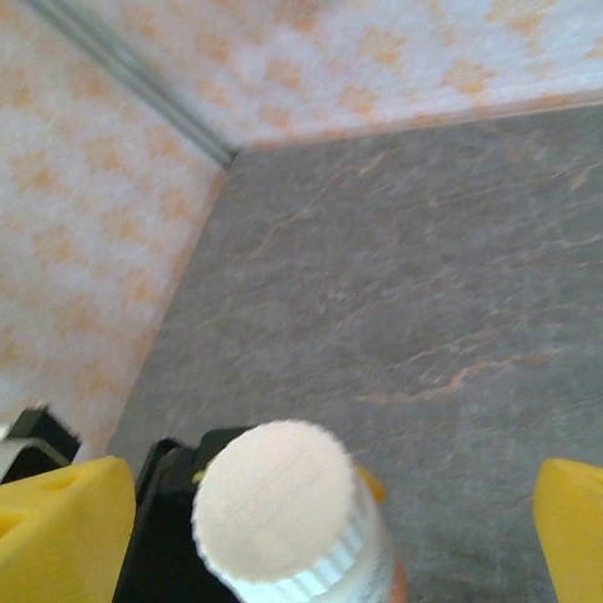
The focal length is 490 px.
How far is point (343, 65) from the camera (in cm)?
55.0
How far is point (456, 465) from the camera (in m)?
0.386
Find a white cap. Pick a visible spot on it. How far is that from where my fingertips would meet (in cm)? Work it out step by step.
Where the fingertips would meet: at (334, 482), depth ≈ 9.3 cm
White cap: at (282, 521), depth ≈ 11.4 cm
Ahead = object depth - fingertip depth = 11.4 - 9.3 = 2.1 cm
Right of the fingertips ≈ -1.2 cm
Down from the fingertips ≈ 1.7 cm
Distance = sqrt(ahead^2 + right^2 + down^2) = sqrt(2.1^2 + (-1.2)^2 + 1.7^2) = 3.0 cm
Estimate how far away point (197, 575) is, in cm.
18.3
